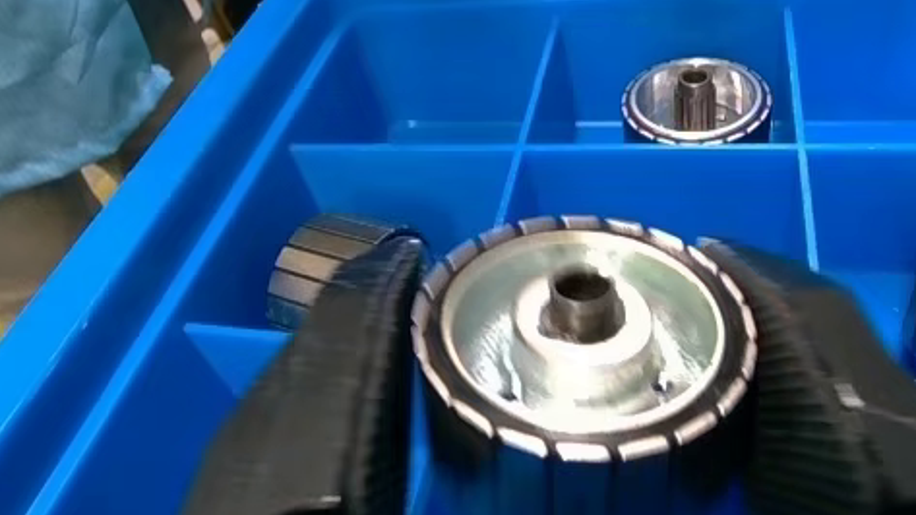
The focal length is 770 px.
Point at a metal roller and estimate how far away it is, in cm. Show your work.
Pixel: (585, 345)
Edges: (427, 395), (744, 395)
Size in pixels = 744 - 427 = 317 px
Real size ≈ 3.0 cm
Depth = focal length · real size / size in pixels = 770 · 3.0 / 317 = 7.3 cm
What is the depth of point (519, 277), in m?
0.084
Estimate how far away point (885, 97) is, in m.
0.174
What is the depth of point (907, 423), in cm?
6.3
